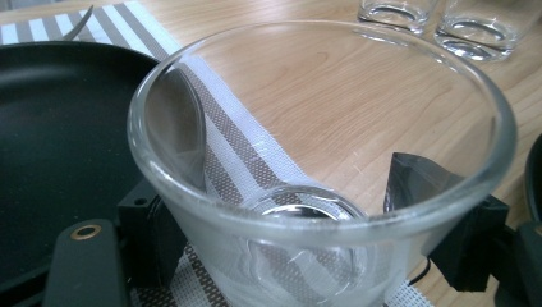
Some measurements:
Question: Identify whichever of the surface at (263, 163) and the surface at (270, 14) lies farther from the camera. Tell me briefly.
Answer: The surface at (270, 14) is the farther one.

Question: delta depth the surface at (27, 156) vs the surface at (47, 212) (inches)? Tell me briefly.
Answer: Depth difference is 0.8 inches.

Question: In terms of distance to the camera, which is greater: the surface at (221, 30) or the black plate at (58, 147)? Tell me briefly.
Answer: That would be the surface at (221, 30).

Question: If I'm looking through this camera, how far away is the surface at (513, 294) (inches)? Tell me briefly.
Answer: It's roughly 2.5 inches from the lens.

Question: Camera-to-surface at (523, 233) range (inches)? Tell me briefly.
Answer: Around 2.5 inches.

Question: Let me check the distance from the black plate at (58, 147) to the surface at (270, 14). Measure in inches. Tell me briefly.
Answer: Roughly 9.0 inches.

